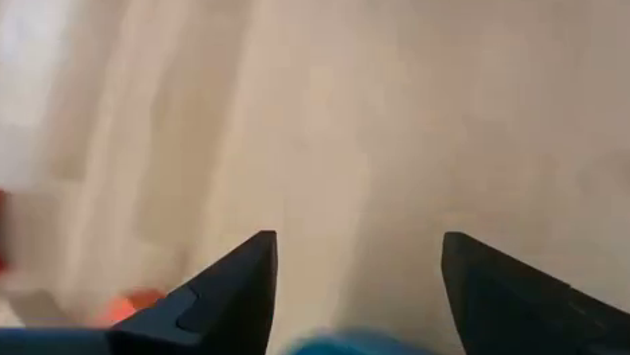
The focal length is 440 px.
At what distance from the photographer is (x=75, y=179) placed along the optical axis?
289mm

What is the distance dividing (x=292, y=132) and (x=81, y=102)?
0.154 meters

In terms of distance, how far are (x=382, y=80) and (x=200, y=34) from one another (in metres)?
0.123

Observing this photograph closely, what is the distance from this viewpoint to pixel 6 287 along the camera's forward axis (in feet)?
0.956

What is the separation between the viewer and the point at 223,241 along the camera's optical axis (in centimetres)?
26.0

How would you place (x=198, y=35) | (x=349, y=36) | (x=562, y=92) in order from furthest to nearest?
(x=198, y=35) → (x=349, y=36) → (x=562, y=92)

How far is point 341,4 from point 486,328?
0.734 ft

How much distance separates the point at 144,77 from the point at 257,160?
100 millimetres

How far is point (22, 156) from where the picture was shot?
30.2 centimetres

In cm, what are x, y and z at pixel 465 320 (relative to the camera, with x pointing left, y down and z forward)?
(-3.2, 3.0, 9.2)

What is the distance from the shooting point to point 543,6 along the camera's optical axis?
9.29 inches

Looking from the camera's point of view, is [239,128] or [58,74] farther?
[58,74]

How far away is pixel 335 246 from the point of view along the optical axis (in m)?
0.245

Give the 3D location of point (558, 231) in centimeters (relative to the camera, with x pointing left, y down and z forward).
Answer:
(-12.3, 2.8, 22.1)

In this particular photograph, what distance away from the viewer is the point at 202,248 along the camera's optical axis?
0.262 m

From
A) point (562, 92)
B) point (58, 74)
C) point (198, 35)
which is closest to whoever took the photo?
point (562, 92)

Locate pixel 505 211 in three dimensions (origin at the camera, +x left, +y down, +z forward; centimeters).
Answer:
(-9.9, 1.8, 22.7)

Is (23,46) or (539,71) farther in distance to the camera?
(23,46)

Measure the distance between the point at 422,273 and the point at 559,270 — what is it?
67mm

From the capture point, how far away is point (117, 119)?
28.8cm

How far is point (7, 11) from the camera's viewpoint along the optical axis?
32.2 centimetres

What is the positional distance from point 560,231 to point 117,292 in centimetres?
25.8

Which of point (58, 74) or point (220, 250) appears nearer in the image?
point (220, 250)
